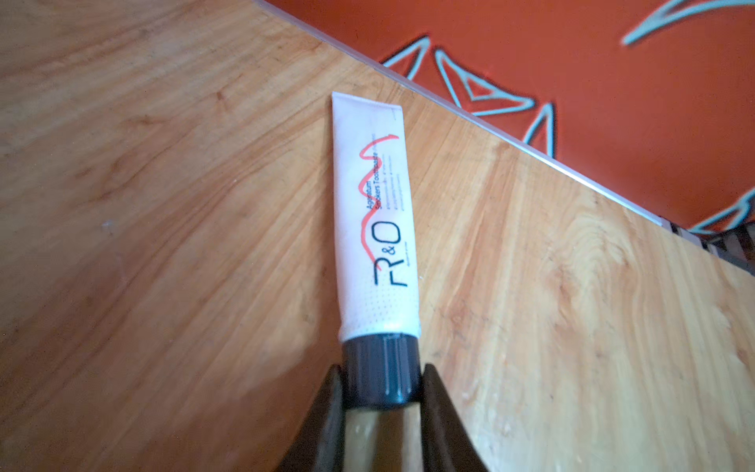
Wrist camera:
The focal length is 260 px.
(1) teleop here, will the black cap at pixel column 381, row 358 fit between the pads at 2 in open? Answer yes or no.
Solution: Yes
